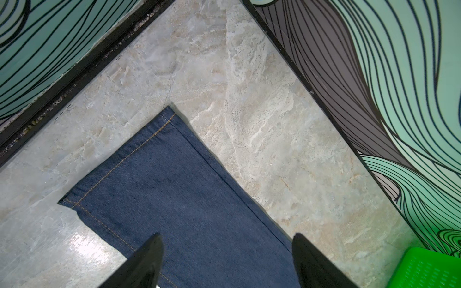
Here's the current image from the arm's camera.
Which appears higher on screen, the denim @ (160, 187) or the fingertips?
the denim @ (160, 187)
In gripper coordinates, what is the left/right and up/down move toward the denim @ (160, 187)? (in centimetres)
left 8.8 cm / down 5.6 cm
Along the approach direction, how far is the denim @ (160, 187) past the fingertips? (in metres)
about 0.115 m
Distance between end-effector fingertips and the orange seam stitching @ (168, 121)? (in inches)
about 6.5 in
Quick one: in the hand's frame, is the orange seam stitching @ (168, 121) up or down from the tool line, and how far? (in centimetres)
up 2.1 cm
